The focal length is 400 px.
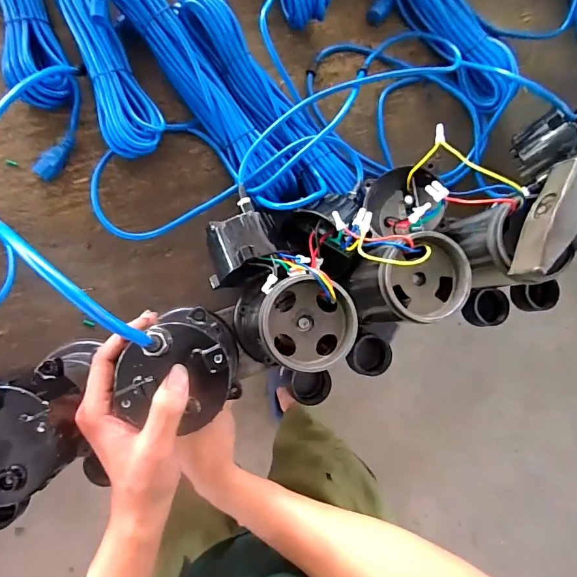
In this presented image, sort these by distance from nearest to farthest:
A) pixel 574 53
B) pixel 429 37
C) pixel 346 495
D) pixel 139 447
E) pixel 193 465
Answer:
pixel 139 447 < pixel 193 465 < pixel 346 495 < pixel 429 37 < pixel 574 53

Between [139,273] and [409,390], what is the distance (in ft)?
4.15

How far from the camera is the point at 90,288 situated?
50.1cm

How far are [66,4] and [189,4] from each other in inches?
5.79

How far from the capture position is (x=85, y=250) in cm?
50.0

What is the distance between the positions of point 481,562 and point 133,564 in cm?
167.8

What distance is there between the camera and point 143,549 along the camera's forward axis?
291mm

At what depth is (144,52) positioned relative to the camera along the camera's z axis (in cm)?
53.8

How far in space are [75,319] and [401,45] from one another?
614mm

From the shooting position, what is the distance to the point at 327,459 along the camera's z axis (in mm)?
616

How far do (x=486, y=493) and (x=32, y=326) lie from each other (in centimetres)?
167.4

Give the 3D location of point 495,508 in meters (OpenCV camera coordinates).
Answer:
(0.774, 0.833, 1.552)

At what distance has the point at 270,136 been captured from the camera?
0.52 m

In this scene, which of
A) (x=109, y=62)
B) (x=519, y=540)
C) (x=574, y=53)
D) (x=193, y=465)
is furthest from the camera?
(x=519, y=540)

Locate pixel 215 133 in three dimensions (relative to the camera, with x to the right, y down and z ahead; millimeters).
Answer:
(-96, -200, 522)

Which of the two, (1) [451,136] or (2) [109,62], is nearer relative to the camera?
(2) [109,62]

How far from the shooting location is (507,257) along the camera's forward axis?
0.42 m

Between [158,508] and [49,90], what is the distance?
483mm

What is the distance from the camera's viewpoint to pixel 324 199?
0.49m

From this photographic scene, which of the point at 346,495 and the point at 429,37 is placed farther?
the point at 429,37

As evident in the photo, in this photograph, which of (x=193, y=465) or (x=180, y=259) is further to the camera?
(x=180, y=259)

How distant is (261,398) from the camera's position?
1.22 metres

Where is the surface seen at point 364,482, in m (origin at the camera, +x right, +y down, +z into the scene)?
(0.110, 0.288, 0.600)
